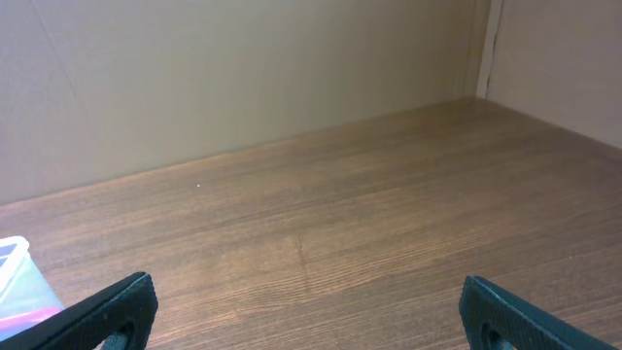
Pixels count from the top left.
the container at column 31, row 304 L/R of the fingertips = left
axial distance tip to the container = 13.6 centimetres
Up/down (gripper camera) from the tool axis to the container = down
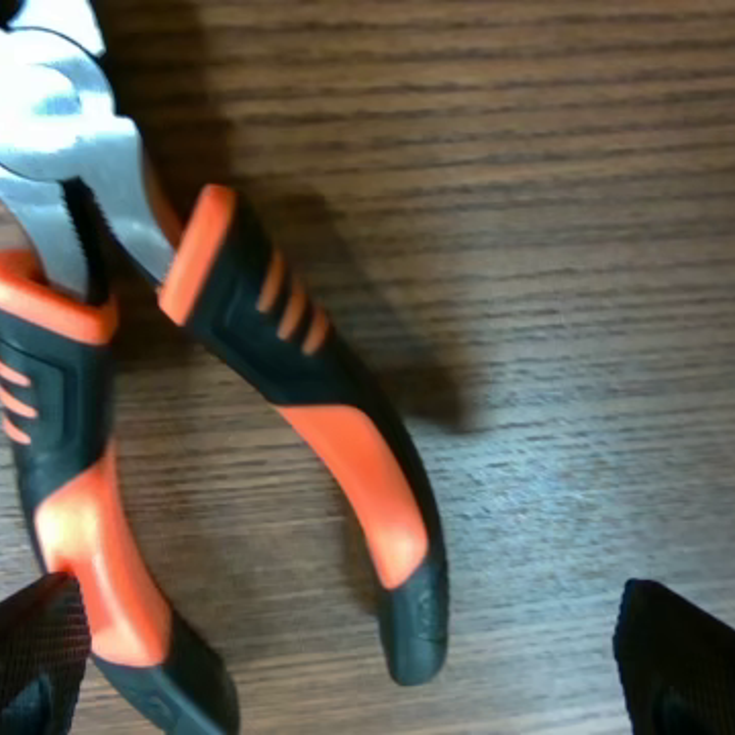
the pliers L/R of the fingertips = left
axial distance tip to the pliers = 0.7 centimetres
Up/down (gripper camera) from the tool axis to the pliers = up
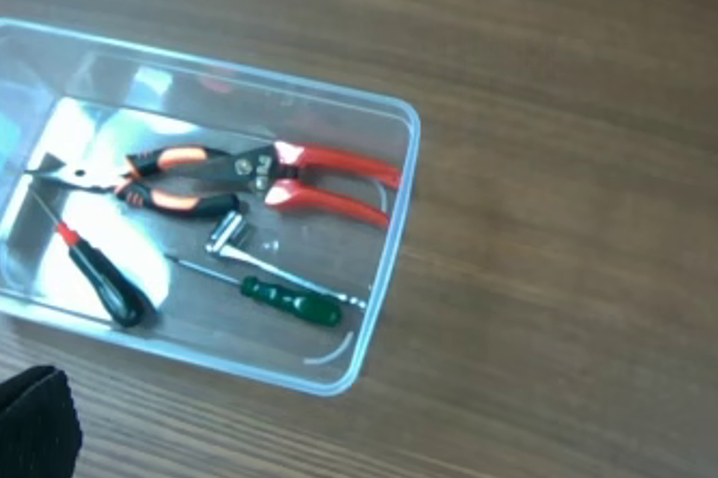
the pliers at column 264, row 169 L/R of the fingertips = left
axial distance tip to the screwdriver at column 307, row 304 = 32.0 centimetres
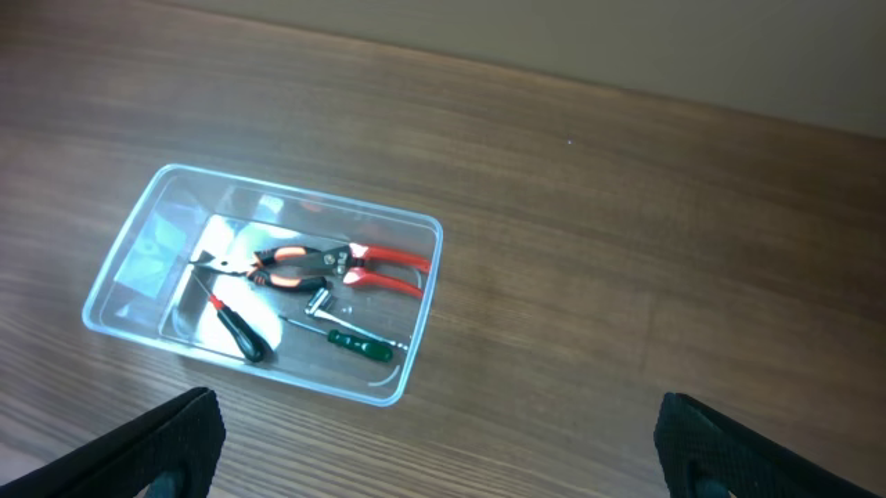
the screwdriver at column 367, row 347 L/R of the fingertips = left
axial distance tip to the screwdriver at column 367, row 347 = 32.0 centimetres
